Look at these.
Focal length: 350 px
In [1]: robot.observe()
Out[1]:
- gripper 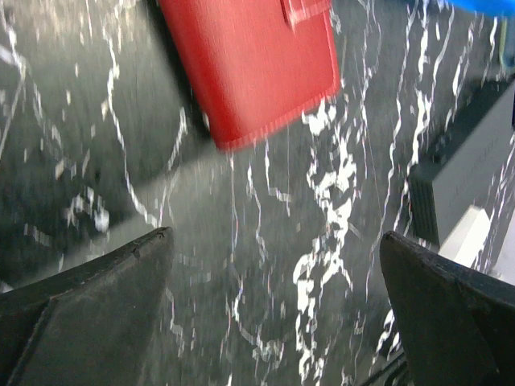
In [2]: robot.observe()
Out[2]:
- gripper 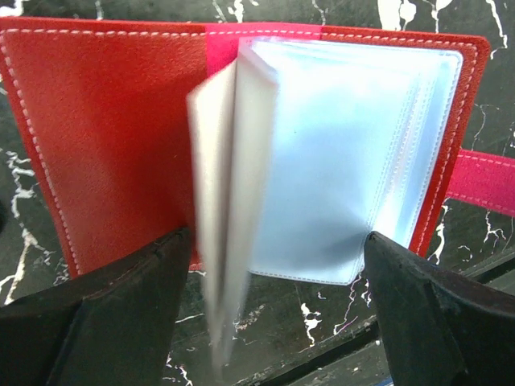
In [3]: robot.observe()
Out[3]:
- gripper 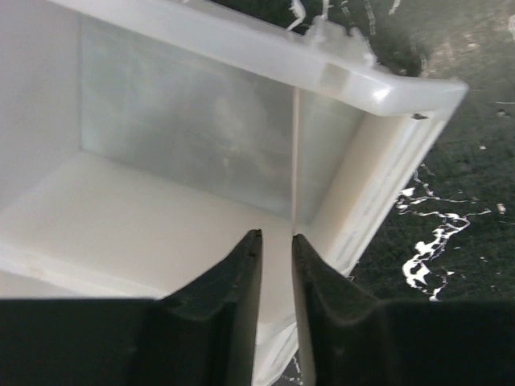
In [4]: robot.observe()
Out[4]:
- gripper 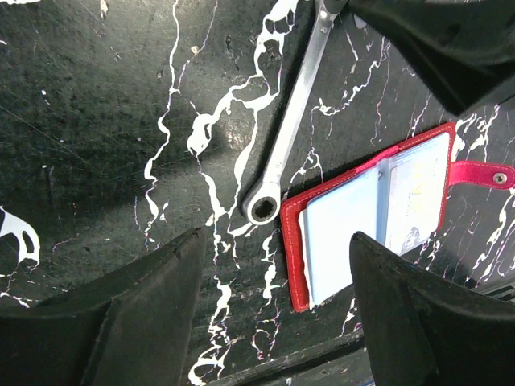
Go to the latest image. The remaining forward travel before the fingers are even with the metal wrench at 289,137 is 7 centimeters.
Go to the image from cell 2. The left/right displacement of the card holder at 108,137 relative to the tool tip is 5 centimeters to the left.
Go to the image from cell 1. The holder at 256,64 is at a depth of 15 centimeters.
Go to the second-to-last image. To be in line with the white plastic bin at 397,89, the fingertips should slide 4 centimeters to the right.
